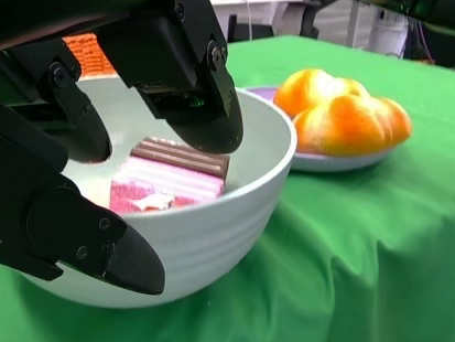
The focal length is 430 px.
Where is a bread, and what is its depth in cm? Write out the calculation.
Pixel: (348, 125)
Edges: (350, 95), (355, 155)
Span in pixels = sqrt((355 - 350)^2 + (155 - 95)^2) = 60 px
Physical span: about 5.1 cm
Distance from the camera = focal length * physical span / span in pixels = 430 * 5.1 / 60 = 36.5 cm
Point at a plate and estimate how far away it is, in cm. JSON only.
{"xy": [304, 162], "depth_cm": 37.3}
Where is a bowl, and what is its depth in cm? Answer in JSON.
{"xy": [201, 241], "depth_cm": 18.1}
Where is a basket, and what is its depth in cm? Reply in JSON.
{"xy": [84, 46], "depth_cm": 53.1}
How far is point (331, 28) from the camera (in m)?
3.247
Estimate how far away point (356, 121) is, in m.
0.353
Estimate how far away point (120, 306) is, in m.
0.214
